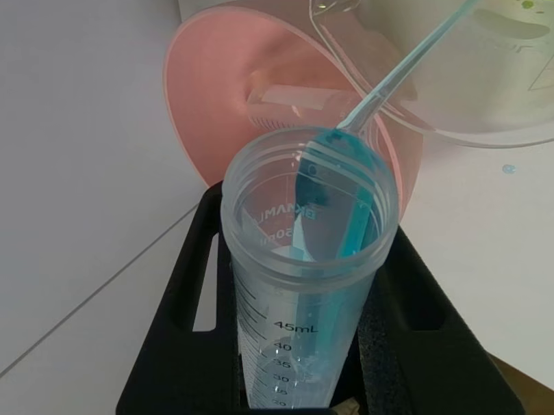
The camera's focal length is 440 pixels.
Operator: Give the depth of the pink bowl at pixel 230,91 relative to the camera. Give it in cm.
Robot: 27.7 cm
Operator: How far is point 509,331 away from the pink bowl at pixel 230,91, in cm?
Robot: 25.6 cm
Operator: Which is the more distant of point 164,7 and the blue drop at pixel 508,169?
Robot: point 164,7
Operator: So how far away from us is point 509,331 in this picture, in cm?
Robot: 32.0 cm
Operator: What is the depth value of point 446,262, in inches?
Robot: 12.5 in
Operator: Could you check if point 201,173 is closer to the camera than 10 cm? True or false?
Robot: false
